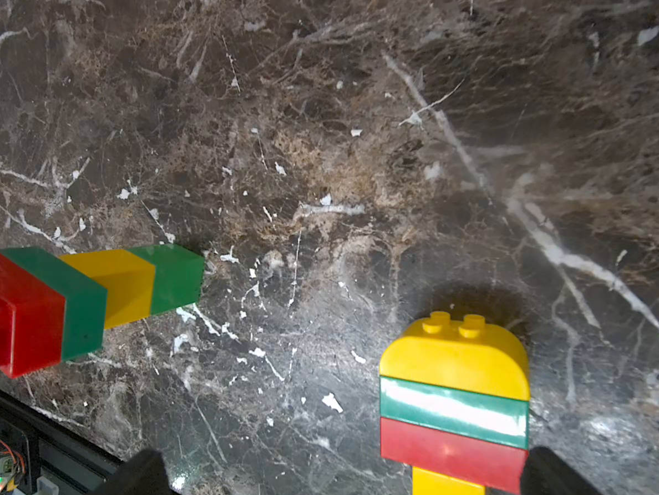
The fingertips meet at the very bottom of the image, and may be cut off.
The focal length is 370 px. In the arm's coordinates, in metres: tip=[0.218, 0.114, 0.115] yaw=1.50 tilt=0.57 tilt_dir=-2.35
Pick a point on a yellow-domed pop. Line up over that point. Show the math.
Yellow-domed pop: pixel (453, 421)
Going straight down, the gripper lands at: (424, 361)
Offset right in the image ~ 0.014 m
Offset up in the image ~ -0.023 m
Image right, in the arm's axes = (cos(yaw), sin(yaw)) = (cos(1.50), sin(1.50)) = (0.071, 0.997)
Image up, in the arm's axes = (-sin(yaw), cos(yaw)) = (-0.997, 0.071)
Move = offset right * image right + offset up * image up = 0.014 * (0.071, 0.997) + (-0.023) * (-0.997, 0.071) = (0.024, 0.012) m
New position = tip + move = (0.218, 0.114) + (0.024, 0.012) = (0.242, 0.126) m
Distance to move = sqrt(0.024**2 + 0.012**2) = 0.027 m
Lined up before moving (within 0.02 m)? 0.027 >= 0.02, so no
